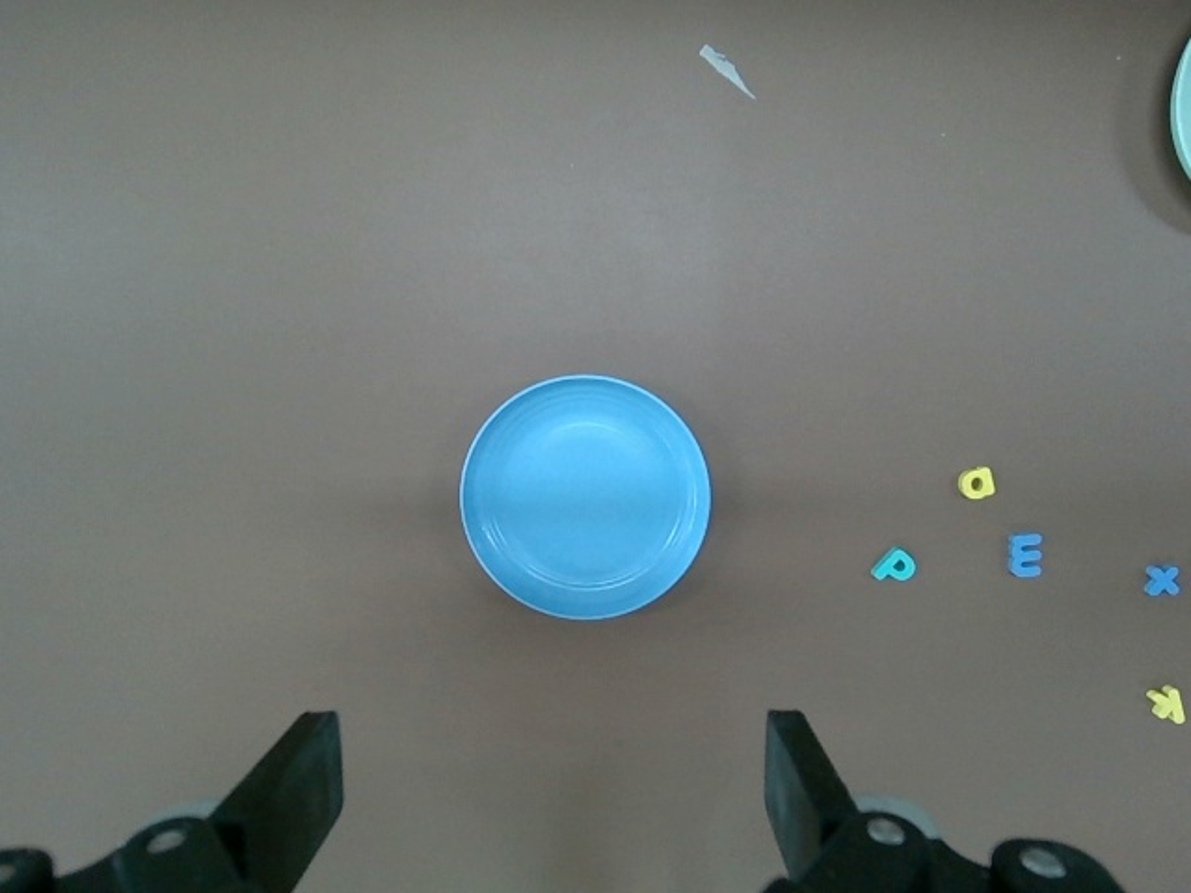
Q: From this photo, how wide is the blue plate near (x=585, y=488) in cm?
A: 19.7 cm
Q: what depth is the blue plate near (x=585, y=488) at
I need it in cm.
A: 58.8 cm
